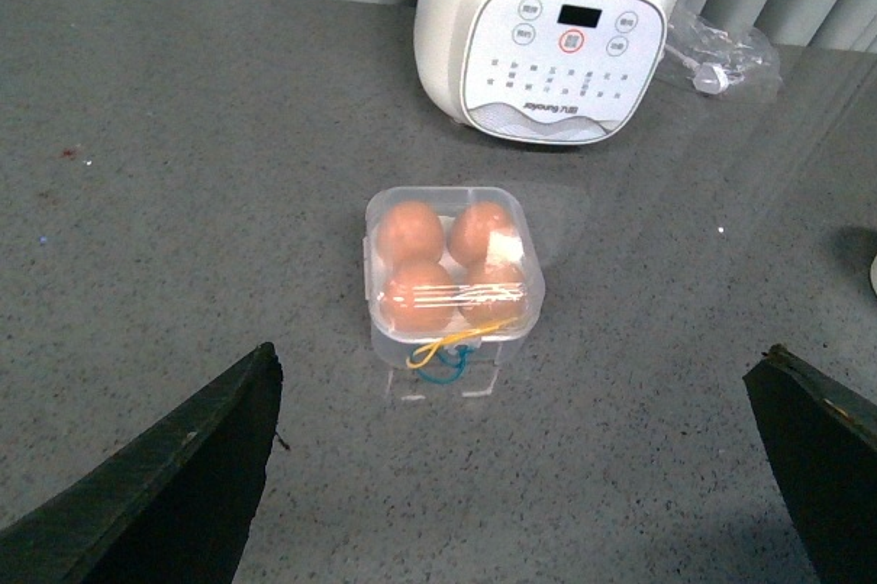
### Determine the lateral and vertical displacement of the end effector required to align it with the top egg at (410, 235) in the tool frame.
left 0.04 metres, down 0.10 metres

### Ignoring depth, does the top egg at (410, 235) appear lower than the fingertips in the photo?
no

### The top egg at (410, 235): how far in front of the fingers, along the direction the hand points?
0.22 metres

